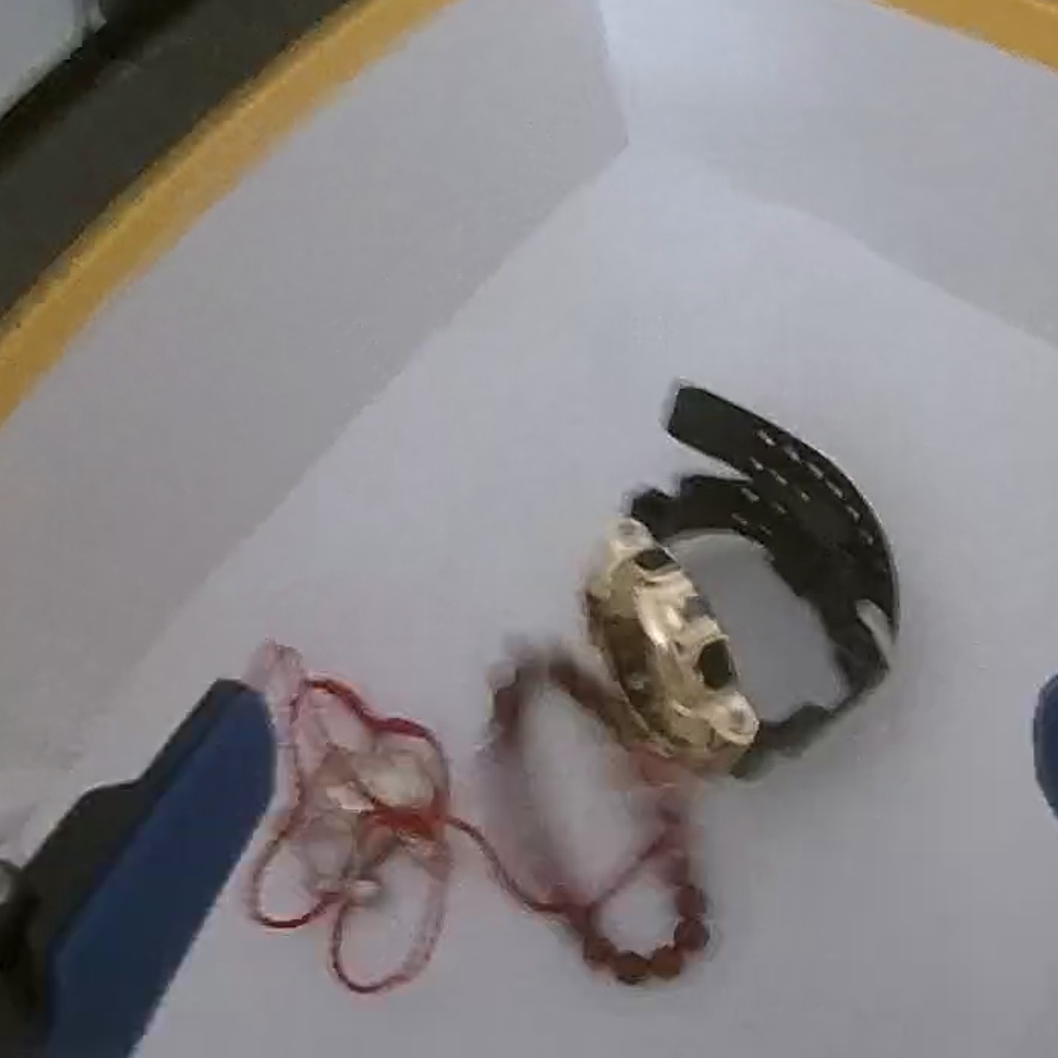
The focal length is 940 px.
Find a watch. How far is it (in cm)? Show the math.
Location: (795, 508)
Edges: (607, 537), (888, 667)
Apparent span = √((888 − 607)² + (667 − 537)²) = 310 px
Real span ≈ 6.7 cm
Depth = focal length × real span / apparent span = 940 × 6.7 / 310 = 20.3 cm
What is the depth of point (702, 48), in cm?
24.7
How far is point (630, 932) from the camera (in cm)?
19.2
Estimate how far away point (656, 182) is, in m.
0.301
